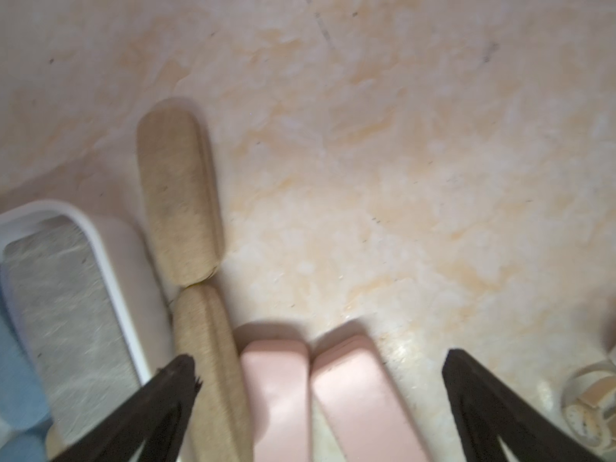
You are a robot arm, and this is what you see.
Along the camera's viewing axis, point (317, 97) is 10.7 inches out.
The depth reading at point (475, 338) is 10.0 inches.
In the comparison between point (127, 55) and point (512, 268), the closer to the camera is point (512, 268).
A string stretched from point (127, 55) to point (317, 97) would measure 8.6 inches.
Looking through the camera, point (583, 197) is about 9.6 inches away.
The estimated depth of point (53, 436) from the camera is 10.2 inches.
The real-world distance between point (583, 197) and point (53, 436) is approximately 21.9 inches.
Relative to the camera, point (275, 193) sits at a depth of 10.9 inches.
